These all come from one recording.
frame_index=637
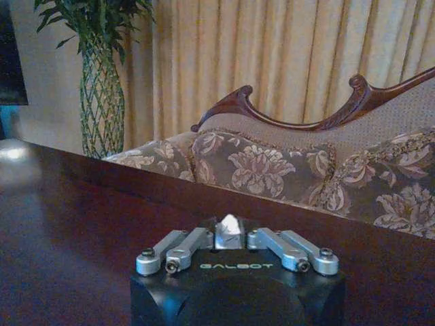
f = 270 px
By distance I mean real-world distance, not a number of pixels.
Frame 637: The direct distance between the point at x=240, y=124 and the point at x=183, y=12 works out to 4.0 ft.
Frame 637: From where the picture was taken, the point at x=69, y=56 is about 7.9 ft away.
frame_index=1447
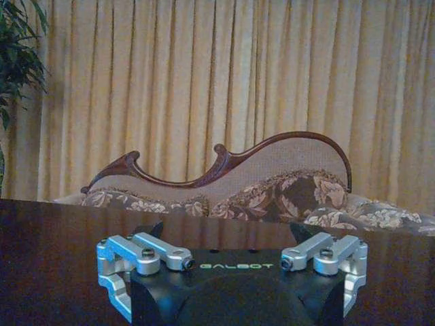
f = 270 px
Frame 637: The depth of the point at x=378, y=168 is 3.4 ft.
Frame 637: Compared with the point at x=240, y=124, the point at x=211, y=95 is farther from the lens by 2.4 ft.
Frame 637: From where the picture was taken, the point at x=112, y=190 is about 1.1 ft away.
